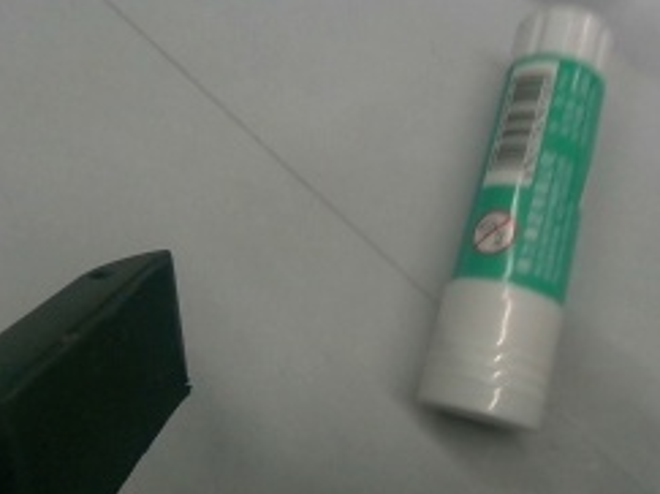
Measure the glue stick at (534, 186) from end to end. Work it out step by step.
True size ≈ 9.8 cm
Edges: (476, 419), (579, 8)
Size in pixels = √((579 − 476)² + (419 − 8)²) = 424 px
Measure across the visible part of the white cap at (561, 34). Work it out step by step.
True size ≈ 2.2 cm
Edges: (521, 26), (608, 44)
Size in pixels = √((608 − 521)² + (44 − 26)²) = 89 px
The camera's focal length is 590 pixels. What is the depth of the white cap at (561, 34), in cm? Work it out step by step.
Depth = focal length × true size / size in pixels = 590 × 2.2 / 89 = 14.6 cm
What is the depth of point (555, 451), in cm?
12.9
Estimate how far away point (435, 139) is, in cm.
15.8
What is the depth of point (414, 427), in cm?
13.3
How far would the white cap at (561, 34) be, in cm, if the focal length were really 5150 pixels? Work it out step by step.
Depth = focal length × true size / size in pixels = 5150 × 2.2 / 89 = 127.3 cm
